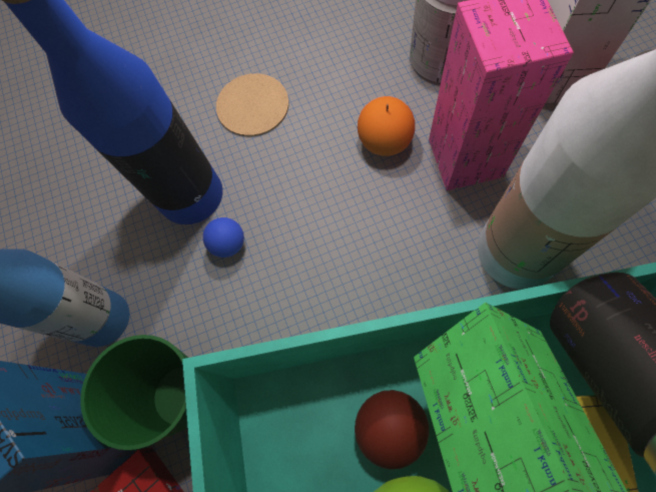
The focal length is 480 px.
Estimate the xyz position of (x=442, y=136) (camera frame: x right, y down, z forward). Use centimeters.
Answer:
(12.2, -11.6, 50.4)

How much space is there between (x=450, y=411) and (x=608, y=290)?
152 mm

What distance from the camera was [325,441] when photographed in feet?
1.500

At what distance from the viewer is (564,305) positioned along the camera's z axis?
14.25 inches

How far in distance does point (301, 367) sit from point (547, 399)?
0.257 meters

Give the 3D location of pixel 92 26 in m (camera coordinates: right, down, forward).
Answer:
(-0.313, -0.293, 0.661)

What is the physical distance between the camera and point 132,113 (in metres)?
0.374

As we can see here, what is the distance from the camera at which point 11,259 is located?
14.63 inches

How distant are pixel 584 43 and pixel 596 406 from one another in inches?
13.93

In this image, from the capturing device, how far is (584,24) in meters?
0.451

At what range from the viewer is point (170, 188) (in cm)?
47.2

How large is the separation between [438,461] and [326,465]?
0.344 ft

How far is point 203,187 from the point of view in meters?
0.508

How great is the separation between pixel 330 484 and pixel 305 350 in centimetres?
14.4

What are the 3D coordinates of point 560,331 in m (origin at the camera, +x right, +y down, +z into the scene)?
(0.183, 0.067, 0.366)

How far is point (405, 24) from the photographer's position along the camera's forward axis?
2.043 feet

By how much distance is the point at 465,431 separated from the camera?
0.297 meters

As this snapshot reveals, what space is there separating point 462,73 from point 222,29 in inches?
14.75
